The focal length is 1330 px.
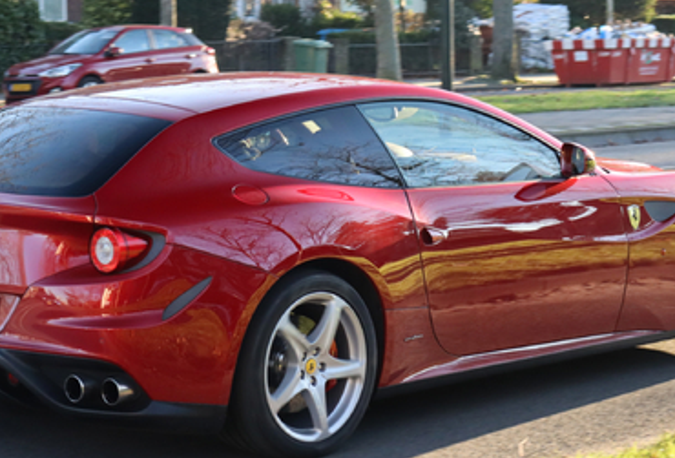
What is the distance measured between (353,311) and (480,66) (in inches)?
1260

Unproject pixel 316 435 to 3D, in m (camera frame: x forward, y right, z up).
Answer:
(4.96, -0.08, -0.76)

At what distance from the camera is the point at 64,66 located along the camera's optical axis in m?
24.4

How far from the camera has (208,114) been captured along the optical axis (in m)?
4.95

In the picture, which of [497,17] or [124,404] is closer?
[124,404]

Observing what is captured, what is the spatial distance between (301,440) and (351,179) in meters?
1.01

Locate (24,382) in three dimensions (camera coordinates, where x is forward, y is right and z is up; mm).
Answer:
(4492, -1050, -514)

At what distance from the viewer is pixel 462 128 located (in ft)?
18.6

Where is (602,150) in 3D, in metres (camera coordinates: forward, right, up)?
(18.11, 3.61, 1.07)

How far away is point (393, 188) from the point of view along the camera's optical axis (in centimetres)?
523

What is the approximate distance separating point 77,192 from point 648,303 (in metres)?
2.78

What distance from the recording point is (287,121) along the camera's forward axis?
5.11m

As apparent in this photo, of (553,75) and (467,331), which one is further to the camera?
(553,75)

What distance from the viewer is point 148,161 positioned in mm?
4703

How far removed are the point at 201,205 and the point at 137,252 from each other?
29cm

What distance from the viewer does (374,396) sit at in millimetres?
5191

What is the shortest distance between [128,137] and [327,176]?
2.55ft

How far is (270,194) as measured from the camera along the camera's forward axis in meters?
4.82

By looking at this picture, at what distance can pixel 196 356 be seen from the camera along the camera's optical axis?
14.9 feet

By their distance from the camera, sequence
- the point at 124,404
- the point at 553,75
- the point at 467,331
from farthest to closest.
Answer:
1. the point at 553,75
2. the point at 467,331
3. the point at 124,404

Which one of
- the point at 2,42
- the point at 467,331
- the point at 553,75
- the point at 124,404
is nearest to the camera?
the point at 124,404

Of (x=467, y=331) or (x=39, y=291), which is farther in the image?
(x=467, y=331)

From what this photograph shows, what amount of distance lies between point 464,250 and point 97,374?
159cm
